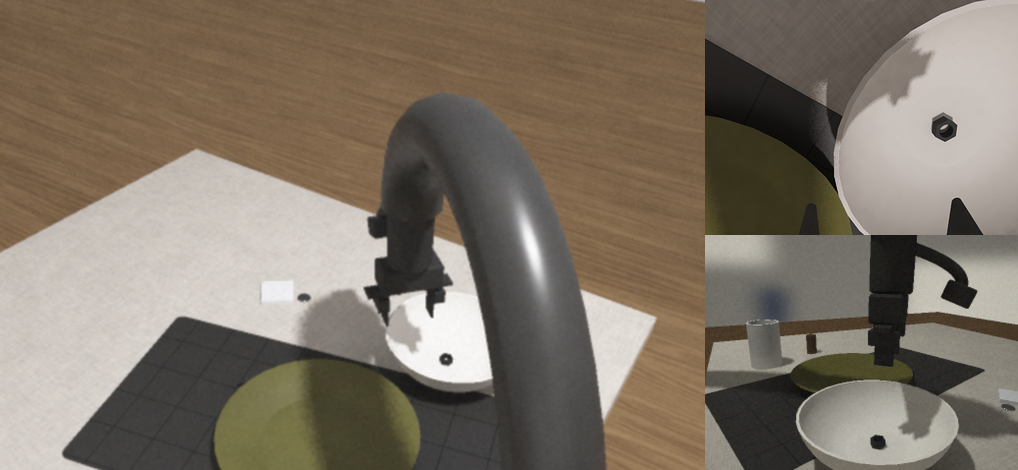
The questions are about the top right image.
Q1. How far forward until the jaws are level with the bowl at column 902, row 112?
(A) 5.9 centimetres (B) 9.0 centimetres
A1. B

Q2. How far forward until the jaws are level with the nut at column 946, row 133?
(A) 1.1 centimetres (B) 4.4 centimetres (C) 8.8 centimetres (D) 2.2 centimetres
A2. C

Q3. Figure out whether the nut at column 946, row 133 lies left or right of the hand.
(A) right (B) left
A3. A

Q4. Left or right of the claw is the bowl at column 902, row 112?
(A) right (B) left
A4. A

